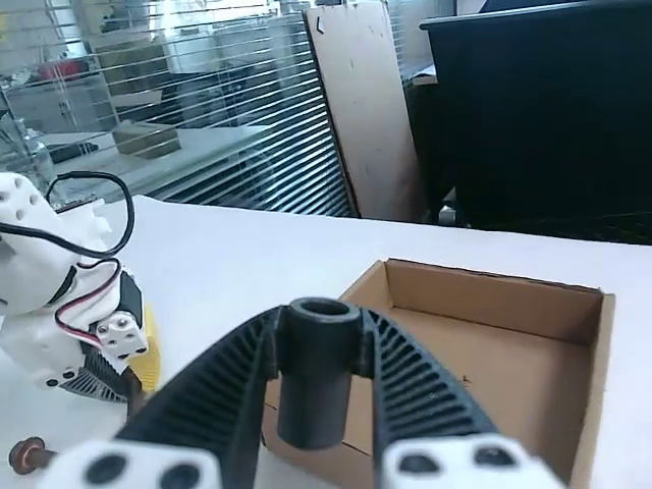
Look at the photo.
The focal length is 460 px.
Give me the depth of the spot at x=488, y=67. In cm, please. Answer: 59.1 centimeters
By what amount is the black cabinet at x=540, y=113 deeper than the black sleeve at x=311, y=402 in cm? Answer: 46.7 centimeters
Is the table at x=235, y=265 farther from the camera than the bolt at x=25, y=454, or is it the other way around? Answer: the table
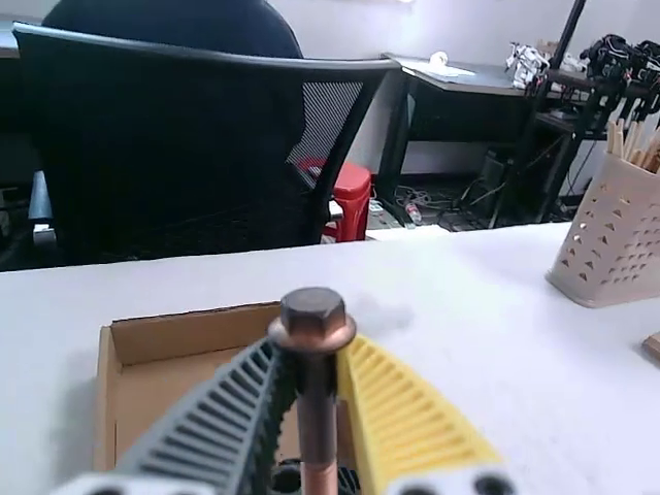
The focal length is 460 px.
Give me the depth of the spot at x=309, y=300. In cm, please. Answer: 11.3 centimeters
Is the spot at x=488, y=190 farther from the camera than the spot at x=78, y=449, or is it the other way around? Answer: the spot at x=488, y=190
